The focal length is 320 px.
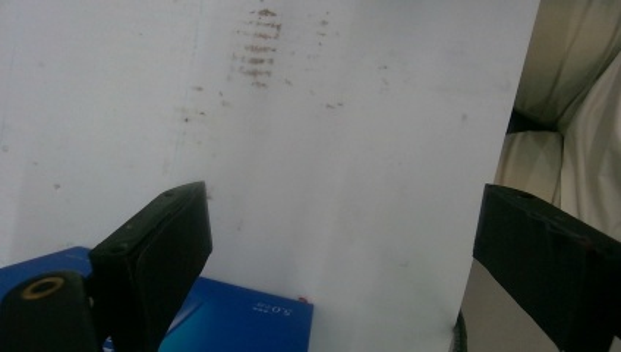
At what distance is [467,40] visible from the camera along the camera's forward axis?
0.936 ft

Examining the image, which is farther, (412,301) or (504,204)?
(412,301)

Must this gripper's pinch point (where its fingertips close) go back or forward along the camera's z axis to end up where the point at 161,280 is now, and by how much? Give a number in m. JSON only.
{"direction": "back", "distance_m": 0.043}

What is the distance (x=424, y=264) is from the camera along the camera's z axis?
298mm

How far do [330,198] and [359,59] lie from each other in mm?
132

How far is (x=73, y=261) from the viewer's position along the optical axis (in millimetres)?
284

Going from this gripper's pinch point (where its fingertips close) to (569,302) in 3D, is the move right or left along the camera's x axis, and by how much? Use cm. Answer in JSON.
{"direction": "right", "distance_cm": 4.1}

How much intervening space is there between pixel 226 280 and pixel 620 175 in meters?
0.429

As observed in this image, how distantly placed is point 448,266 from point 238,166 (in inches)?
8.65

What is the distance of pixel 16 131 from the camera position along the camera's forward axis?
319 millimetres

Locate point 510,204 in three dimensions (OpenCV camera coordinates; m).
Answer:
(0.049, 0.007, 0.078)

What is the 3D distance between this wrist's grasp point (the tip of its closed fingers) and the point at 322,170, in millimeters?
187

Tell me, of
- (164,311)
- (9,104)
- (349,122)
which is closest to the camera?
(164,311)

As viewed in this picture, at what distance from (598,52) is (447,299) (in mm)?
346

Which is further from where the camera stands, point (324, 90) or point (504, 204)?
point (324, 90)

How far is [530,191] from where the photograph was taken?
39.1cm

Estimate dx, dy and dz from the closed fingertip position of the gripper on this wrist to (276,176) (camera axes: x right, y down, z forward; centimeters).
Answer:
(-4.2, -0.7, 18.9)

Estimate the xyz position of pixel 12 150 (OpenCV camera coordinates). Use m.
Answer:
(-0.303, -0.026, 0.320)

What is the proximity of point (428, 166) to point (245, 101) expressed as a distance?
18.1cm

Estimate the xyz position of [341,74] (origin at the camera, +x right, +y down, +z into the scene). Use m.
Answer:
(0.029, -0.094, 0.294)

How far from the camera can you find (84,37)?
1.017ft

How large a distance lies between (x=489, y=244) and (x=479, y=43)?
26.3cm

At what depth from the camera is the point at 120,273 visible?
0.060 meters

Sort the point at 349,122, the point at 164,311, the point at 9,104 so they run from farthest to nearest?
the point at 9,104
the point at 349,122
the point at 164,311

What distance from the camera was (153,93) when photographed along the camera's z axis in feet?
1.009

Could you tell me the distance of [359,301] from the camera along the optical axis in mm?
303

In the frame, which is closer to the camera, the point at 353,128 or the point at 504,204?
the point at 504,204
